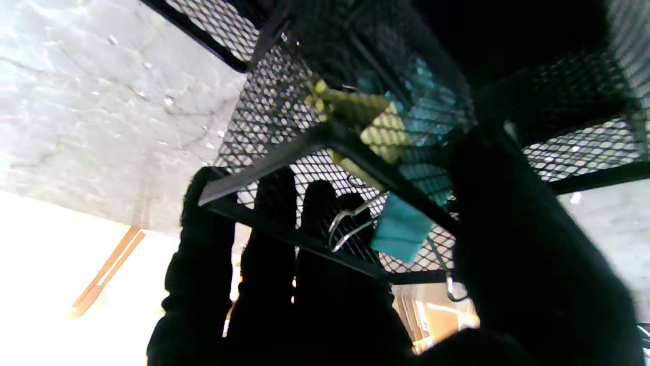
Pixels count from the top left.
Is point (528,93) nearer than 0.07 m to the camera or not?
No.
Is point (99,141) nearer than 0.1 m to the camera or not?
No.
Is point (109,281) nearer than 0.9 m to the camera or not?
Yes.
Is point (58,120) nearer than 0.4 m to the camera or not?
Yes.
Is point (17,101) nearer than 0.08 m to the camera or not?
No.
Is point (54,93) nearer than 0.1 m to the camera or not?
No.
